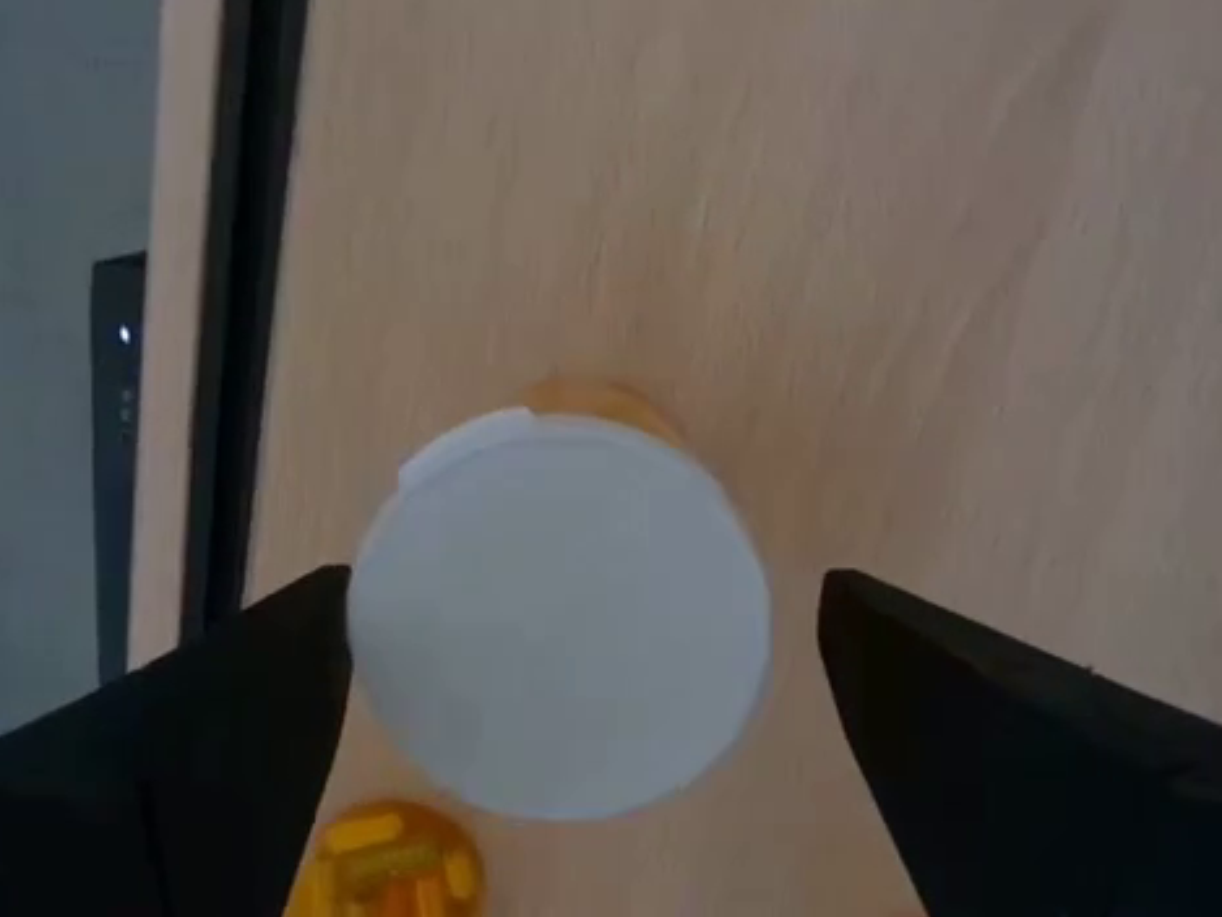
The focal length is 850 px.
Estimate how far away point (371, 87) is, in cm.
13.5
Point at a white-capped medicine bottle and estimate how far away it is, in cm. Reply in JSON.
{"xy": [564, 616], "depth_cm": 8.2}
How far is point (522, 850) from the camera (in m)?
0.17
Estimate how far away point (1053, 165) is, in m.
0.13
